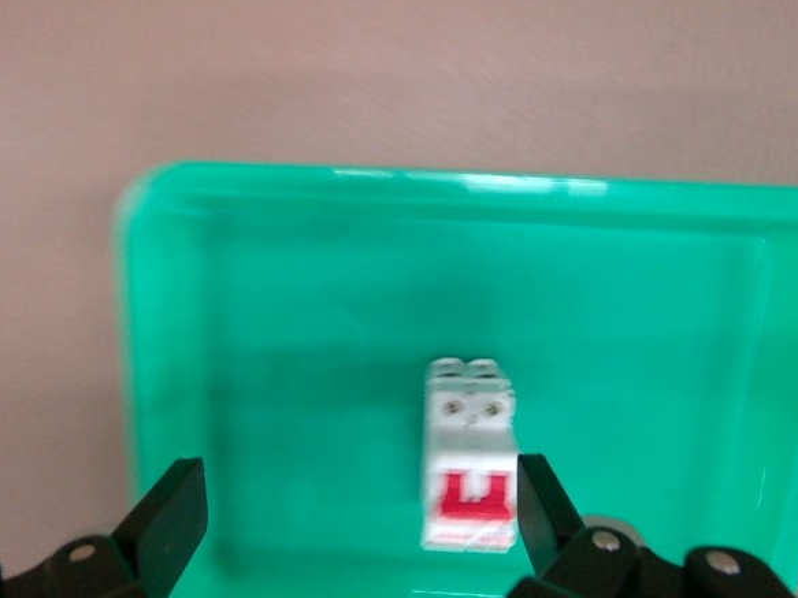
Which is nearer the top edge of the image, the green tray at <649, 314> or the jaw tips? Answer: the green tray at <649, 314>
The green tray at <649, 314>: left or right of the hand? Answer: right
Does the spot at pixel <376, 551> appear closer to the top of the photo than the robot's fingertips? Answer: no
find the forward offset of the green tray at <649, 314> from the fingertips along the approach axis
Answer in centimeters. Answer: about 10.7 cm
